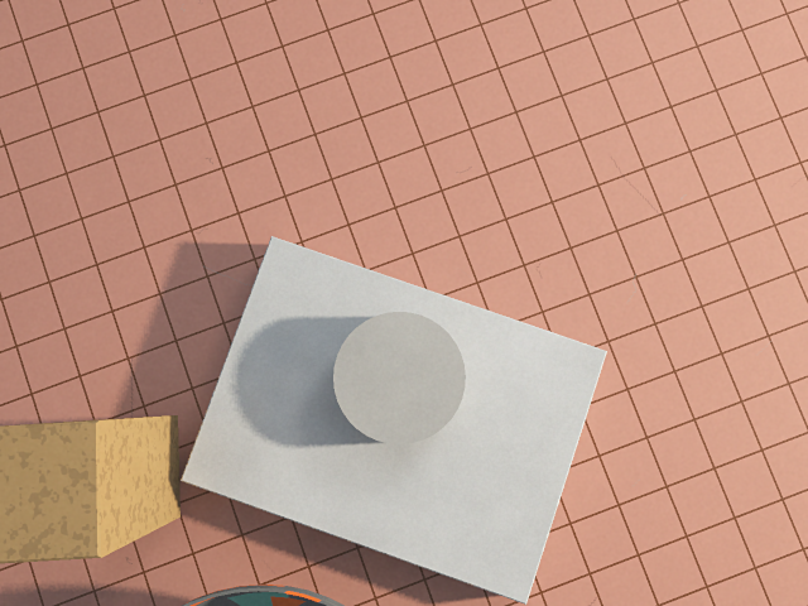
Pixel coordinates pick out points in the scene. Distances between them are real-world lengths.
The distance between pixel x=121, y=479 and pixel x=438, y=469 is 11.3 cm.
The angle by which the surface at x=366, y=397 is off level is 0 deg.
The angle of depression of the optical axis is 83 deg.
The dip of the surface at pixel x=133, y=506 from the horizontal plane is 90 deg.
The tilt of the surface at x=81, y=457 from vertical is 90 deg.
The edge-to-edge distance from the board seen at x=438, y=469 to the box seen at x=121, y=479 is 0.5 cm.
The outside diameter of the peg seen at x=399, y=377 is 4.7 cm.
